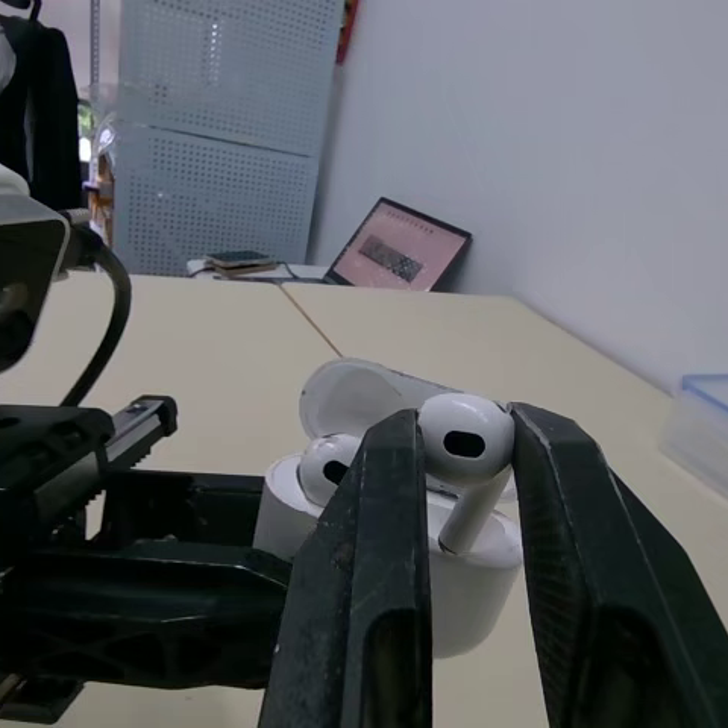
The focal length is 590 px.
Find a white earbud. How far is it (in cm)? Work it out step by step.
Position in the image: (467, 431)
Edge pixels: (437, 476), (509, 464)
Size in pixels = √((509 - 437)² + (476 - 464)²) = 73 px
Real size ≈ 1.2 cm
Distance = focal length × real size / size in pixels = 590 × 1.2 / 73 = 9.7 cm
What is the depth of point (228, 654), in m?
0.10
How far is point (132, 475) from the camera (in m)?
0.15
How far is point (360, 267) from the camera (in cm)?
126.7
